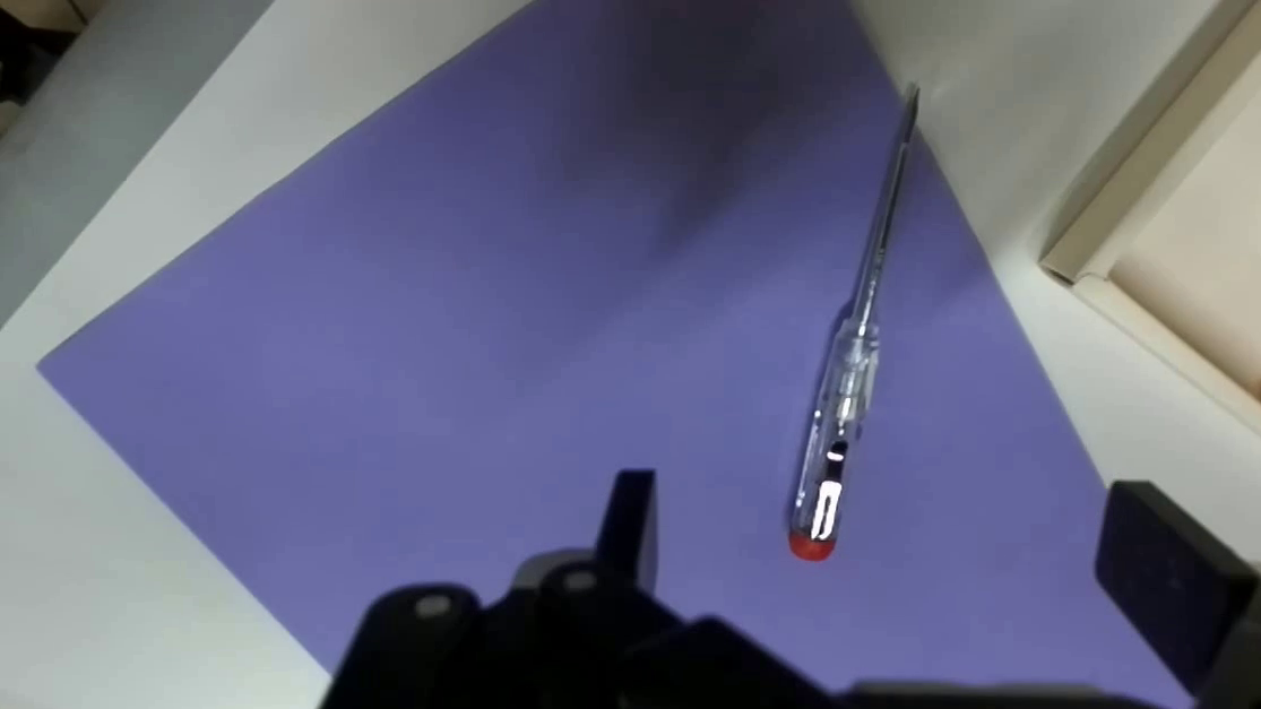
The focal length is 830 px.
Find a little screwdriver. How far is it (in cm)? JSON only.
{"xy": [840, 418], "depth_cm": 25.5}
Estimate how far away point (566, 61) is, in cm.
22.5
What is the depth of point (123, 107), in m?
0.230
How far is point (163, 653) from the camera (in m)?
0.288
